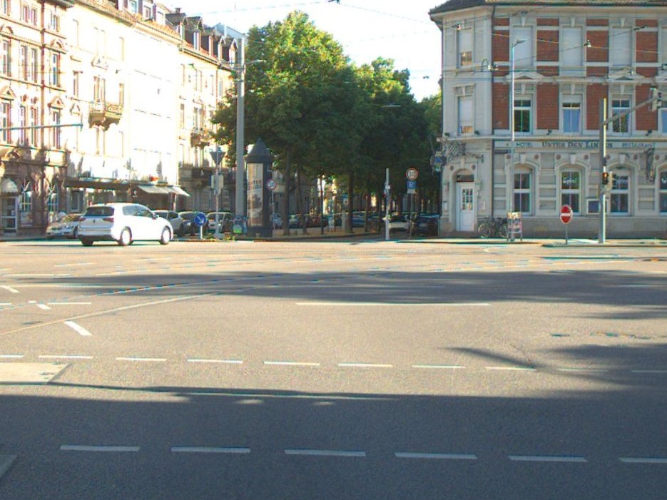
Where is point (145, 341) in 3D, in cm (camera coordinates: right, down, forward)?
(-195, 91, 1196)

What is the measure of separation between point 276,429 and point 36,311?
7.81 meters

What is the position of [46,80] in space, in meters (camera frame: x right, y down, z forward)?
(-18.27, -10.26, 72.02)

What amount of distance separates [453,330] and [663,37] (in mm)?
49313

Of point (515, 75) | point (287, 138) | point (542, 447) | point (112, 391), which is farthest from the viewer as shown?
point (287, 138)

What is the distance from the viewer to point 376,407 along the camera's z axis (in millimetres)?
8703

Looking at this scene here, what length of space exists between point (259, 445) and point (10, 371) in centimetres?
328

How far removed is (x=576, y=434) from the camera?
793cm

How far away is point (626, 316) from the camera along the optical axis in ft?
51.9

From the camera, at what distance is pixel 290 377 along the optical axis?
385 inches

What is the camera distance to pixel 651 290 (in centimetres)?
1999

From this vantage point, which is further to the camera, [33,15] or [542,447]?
[33,15]

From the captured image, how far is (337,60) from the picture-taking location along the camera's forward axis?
69611 mm

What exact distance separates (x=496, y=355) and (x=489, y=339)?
4.07ft

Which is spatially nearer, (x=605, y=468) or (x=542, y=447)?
(x=605, y=468)

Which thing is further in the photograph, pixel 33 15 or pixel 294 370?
pixel 33 15

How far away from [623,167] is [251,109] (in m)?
21.8

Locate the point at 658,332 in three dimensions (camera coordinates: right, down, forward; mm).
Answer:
(3900, 940, 14222)

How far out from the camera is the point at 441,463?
22.7ft

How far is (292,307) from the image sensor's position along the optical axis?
1615 cm

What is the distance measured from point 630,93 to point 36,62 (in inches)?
1417

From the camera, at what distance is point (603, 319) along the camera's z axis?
15.4 metres

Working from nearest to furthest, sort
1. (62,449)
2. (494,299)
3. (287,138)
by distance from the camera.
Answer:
(62,449), (494,299), (287,138)
